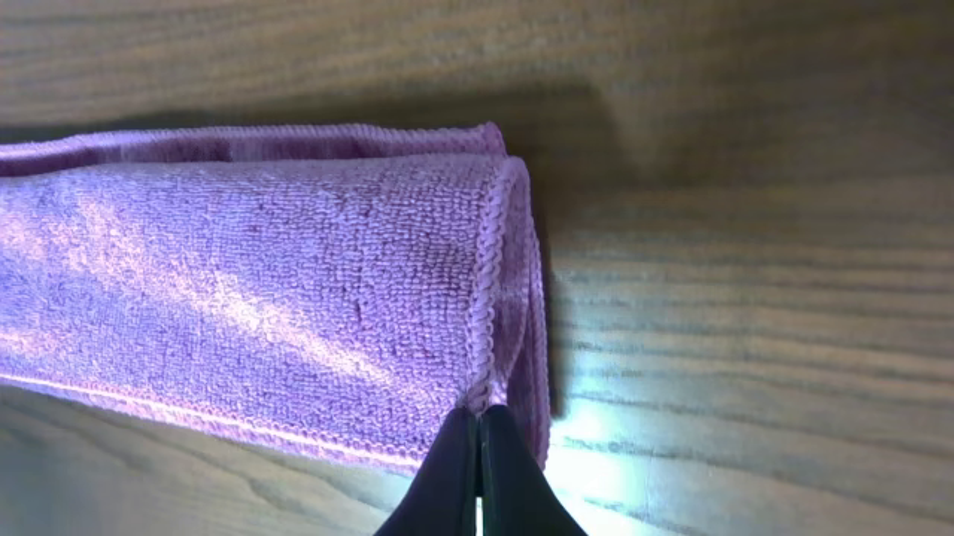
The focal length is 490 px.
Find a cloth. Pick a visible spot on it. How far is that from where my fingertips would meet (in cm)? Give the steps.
Where the fingertips would meet: at (471, 443), depth ~ 9.5 cm
Cloth: at (273, 289), depth ~ 12.4 cm
Forward = object depth - fingertip depth = 12.4 - 9.5 = 2.9 cm
Right of the fingertips ~ -5.1 cm
Down from the fingertips ~ -2.9 cm
Total distance = sqrt(forward**2 + right**2 + down**2) = sqrt(2.9**2 + (-5.1)**2 + (-2.9)**2) = 6.5 cm
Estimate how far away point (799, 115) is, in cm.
10.7
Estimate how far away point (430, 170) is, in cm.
11.7
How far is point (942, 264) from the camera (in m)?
0.104
